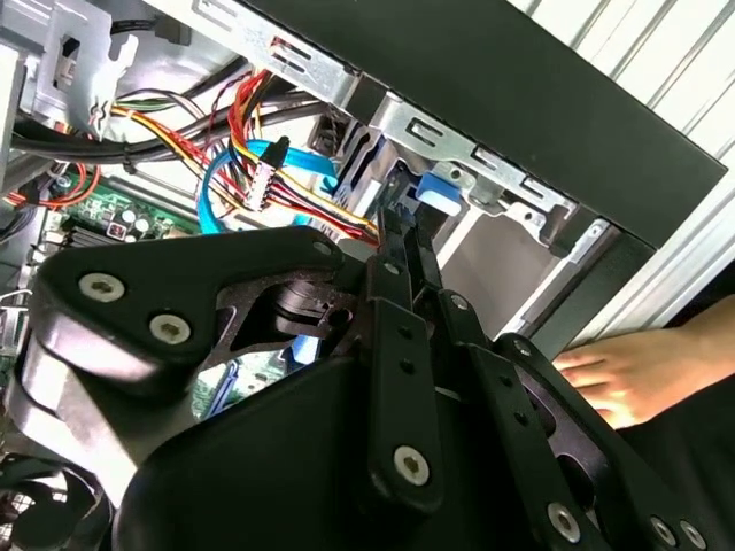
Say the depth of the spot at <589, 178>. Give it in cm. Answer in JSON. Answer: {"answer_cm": 15.6}
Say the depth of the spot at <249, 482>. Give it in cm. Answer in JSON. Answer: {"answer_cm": 6.0}
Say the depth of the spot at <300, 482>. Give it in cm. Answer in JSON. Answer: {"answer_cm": 6.3}
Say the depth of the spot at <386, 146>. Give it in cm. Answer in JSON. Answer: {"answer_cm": 19.1}
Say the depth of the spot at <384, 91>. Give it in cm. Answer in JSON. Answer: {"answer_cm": 13.7}
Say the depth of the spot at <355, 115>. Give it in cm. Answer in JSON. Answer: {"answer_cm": 14.1}
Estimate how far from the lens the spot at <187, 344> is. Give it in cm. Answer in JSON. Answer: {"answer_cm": 6.8}
